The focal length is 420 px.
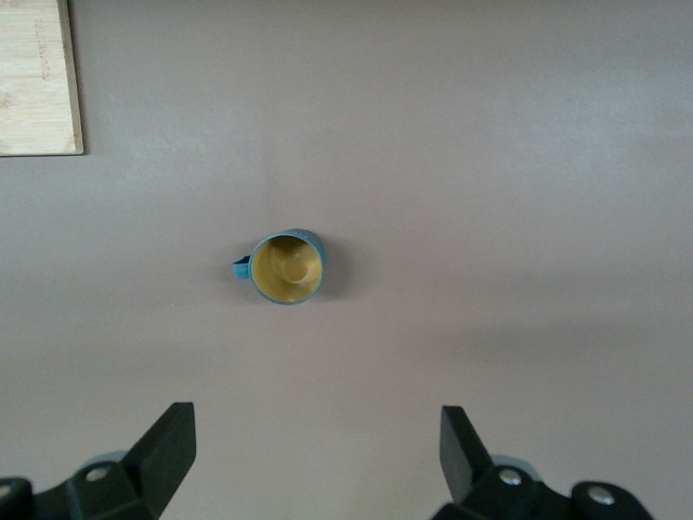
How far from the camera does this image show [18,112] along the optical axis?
0.522 meters

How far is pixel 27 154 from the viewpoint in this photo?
20.97 inches

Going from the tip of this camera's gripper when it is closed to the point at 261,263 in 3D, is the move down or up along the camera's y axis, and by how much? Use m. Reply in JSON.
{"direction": "up", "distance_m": 0.057}

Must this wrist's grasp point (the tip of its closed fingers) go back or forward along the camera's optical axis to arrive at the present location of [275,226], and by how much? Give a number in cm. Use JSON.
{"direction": "forward", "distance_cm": 38.6}

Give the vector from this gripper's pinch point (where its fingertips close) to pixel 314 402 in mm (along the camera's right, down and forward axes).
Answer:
(-38, 138, 424)

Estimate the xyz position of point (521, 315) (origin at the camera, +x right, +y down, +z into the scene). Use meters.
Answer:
(0.231, 0.073, 0.562)

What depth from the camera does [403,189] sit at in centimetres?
53.8

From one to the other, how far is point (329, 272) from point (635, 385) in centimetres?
44.9

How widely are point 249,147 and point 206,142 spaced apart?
5.6 centimetres

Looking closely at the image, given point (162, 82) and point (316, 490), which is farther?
point (316, 490)

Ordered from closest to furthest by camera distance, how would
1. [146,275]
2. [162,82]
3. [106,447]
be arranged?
[162,82], [146,275], [106,447]

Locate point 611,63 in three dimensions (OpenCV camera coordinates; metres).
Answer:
(0.321, -0.243, 0.508)

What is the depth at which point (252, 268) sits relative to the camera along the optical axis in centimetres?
47.4

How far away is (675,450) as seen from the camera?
58.6 centimetres

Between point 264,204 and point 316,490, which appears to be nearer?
point 264,204

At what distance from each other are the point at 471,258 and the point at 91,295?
1.694ft

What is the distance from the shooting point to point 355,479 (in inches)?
23.84

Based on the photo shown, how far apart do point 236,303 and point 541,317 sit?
0.412 meters

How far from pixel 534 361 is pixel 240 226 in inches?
17.17

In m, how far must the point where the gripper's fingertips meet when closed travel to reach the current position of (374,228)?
0.399

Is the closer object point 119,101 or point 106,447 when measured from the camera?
point 119,101

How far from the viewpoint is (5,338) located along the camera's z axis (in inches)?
22.87

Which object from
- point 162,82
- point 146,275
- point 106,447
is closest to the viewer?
point 162,82

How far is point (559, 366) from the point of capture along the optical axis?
572 mm

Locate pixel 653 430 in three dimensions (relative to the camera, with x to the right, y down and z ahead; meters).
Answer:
(0.427, 0.237, 0.582)

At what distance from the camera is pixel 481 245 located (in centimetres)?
54.8

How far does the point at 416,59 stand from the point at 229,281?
371mm
